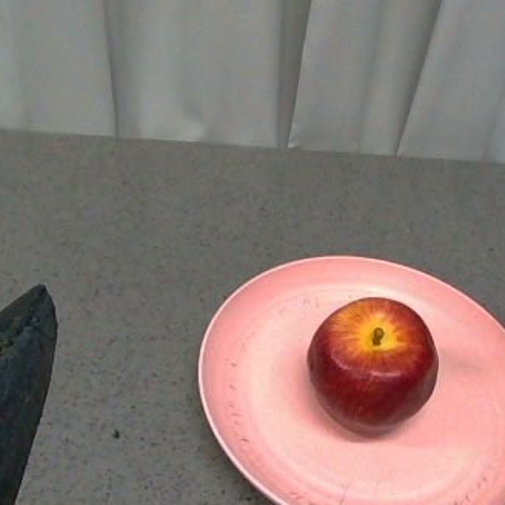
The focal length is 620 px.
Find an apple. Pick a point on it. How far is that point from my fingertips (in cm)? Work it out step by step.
Where the fingertips would meet: pixel (310, 305), depth ≈ 10.2 cm
Apple: pixel (370, 353), depth ≈ 36.6 cm
Forward = object depth - fingertip depth = 36.6 - 10.2 = 26.4 cm
Right of the fingertips ≈ 6.2 cm
Down from the fingertips ≈ 7.6 cm
Straight-line distance = √(forward² + right² + down²) = √(26.4² + 6.2² + 7.6²) = 28.2 cm
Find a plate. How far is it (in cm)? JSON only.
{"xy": [425, 484], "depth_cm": 37.0}
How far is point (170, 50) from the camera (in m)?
0.660
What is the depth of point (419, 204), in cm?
63.5
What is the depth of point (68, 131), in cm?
71.5
